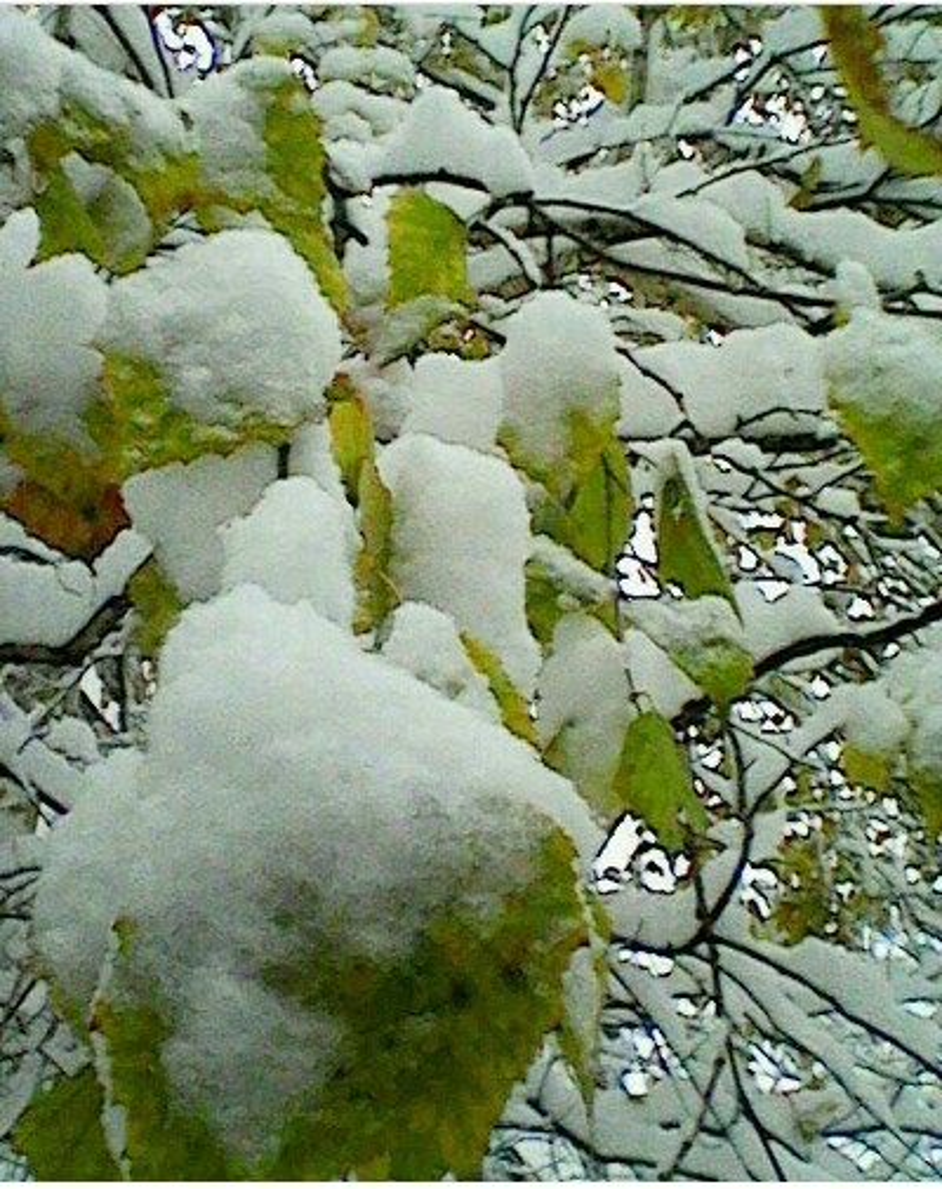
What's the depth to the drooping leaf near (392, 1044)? ~38.3 centimeters
